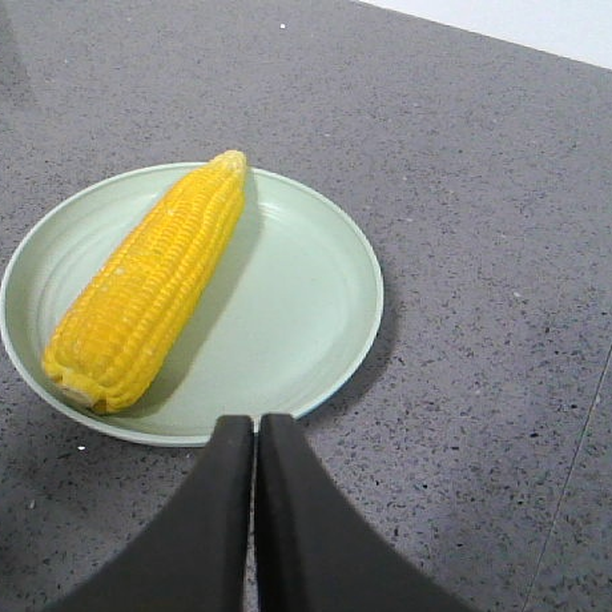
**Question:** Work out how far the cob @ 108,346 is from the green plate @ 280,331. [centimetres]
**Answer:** 8.4 cm

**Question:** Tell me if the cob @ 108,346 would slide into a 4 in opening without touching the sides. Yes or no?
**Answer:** yes

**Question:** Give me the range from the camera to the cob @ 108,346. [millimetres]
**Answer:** 281 mm

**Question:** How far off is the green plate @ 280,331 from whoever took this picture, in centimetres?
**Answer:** 32.1 cm

